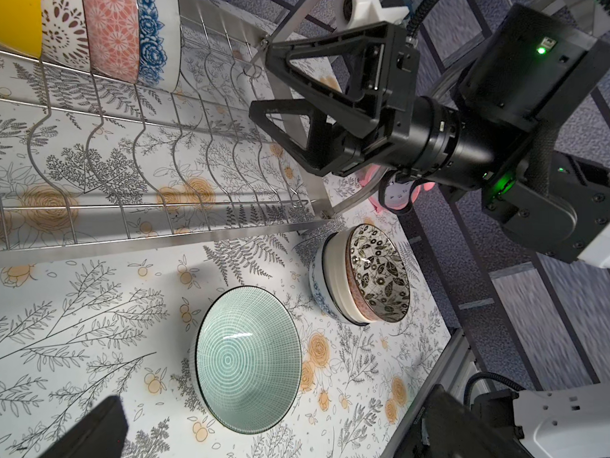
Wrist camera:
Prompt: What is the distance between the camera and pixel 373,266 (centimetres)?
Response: Approximately 44.8 centimetres.

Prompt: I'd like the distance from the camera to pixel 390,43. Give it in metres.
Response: Approximately 0.194 metres.

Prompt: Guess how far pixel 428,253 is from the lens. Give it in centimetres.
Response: The depth is 78.3 centimetres.

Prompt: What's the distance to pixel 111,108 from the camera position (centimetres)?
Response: Close to 30.9 centimetres.

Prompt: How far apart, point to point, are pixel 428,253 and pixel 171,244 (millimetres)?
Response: Roughly 654 millimetres.

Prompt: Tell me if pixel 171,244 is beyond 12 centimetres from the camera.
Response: Yes.

